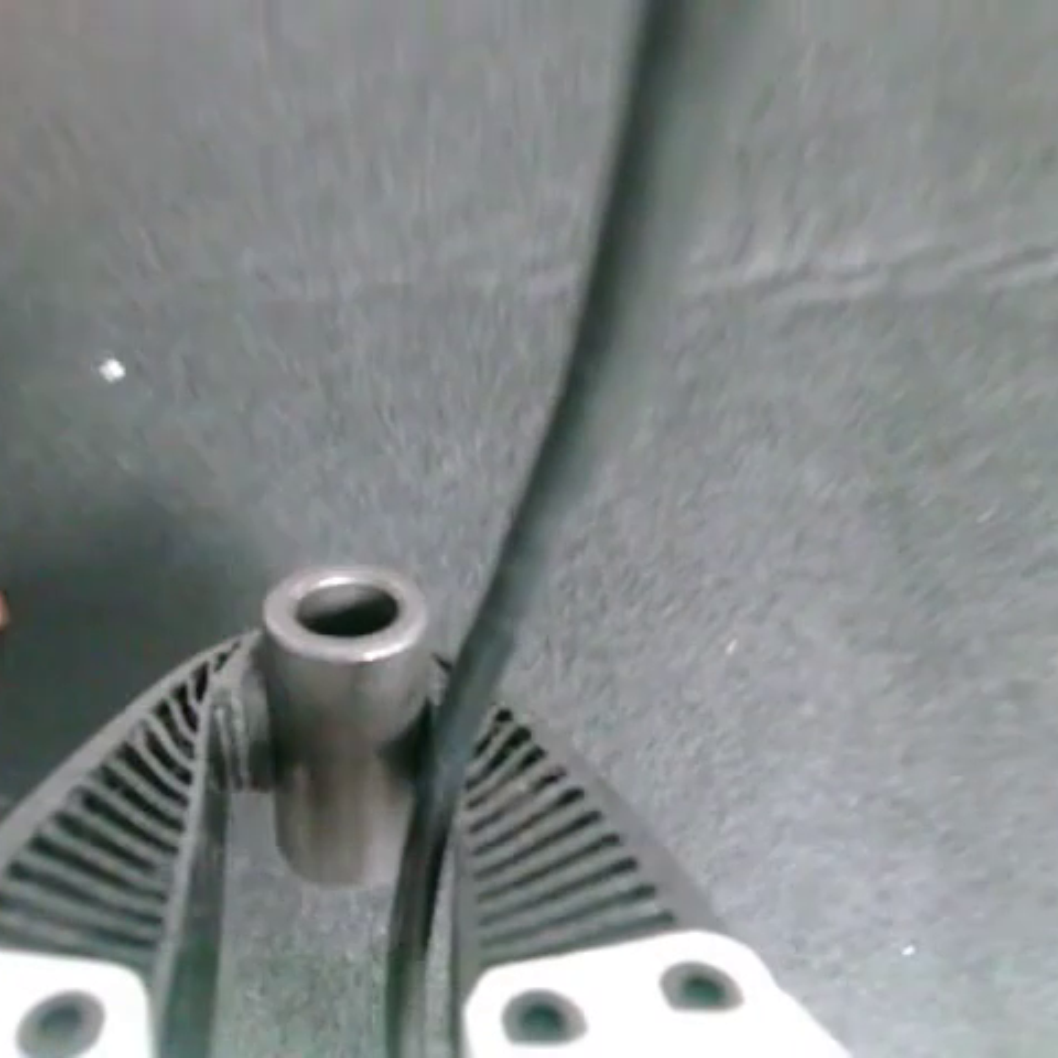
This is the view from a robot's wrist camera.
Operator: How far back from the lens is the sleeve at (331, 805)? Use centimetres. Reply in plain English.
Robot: From where the picture was taken, the sleeve at (331, 805) is about 11.6 cm away.
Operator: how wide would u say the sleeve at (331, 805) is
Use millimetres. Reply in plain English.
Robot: Measured across, the sleeve at (331, 805) comes to 18 mm.
